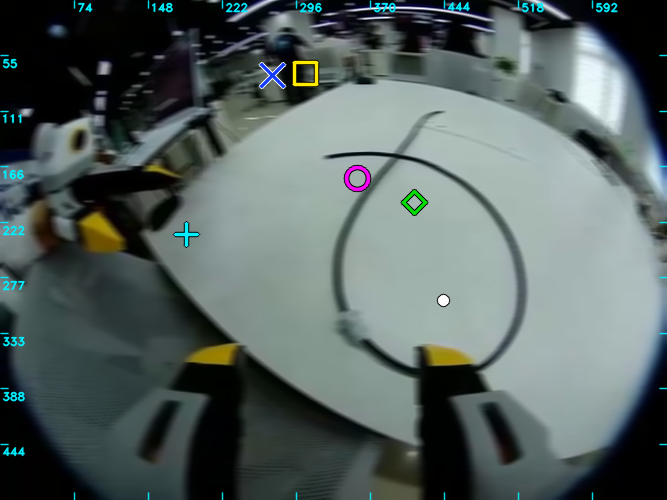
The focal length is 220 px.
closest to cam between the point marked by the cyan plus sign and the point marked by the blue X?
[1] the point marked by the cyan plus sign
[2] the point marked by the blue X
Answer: 1
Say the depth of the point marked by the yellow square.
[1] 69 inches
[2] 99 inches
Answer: 2
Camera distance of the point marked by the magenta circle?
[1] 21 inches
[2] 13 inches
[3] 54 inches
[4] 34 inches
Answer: 2
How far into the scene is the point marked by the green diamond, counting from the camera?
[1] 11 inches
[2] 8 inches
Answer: 1
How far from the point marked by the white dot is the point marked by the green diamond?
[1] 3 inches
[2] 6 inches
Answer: 2
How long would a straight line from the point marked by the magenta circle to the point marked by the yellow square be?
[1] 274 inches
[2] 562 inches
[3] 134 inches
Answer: 3
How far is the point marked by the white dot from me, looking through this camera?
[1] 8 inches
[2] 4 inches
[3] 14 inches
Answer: 1
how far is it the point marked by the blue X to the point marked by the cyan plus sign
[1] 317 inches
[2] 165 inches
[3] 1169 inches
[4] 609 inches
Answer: 2
